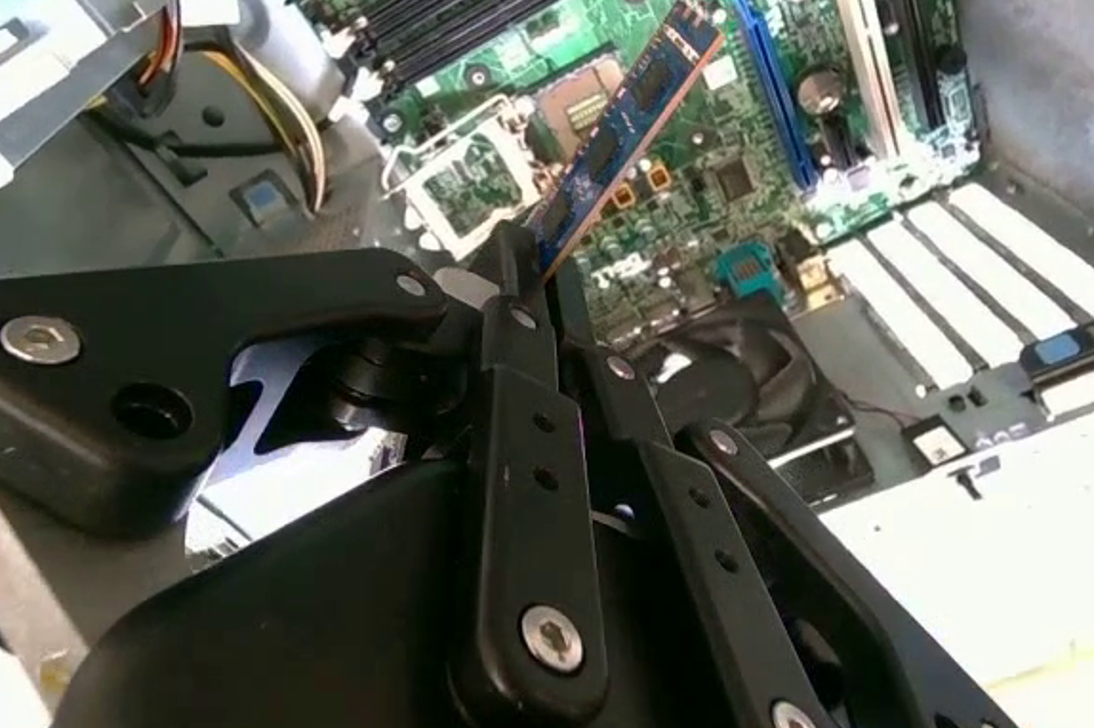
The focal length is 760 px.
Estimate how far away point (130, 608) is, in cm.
6.2
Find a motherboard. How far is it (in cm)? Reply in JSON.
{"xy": [784, 50], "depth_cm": 33.0}
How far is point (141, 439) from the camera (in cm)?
6.7
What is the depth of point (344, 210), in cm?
32.6
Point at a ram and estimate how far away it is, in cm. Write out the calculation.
Pixel: (631, 132)
Opposite edges: (540, 251), (703, 18)
Span in pixels = √((703 − 540)² + (251 − 18)²) = 284 px
Physical span ≈ 5.2 cm
Depth = focal length × physical span / span in pixels = 760 × 5.2 / 284 = 13.9 cm
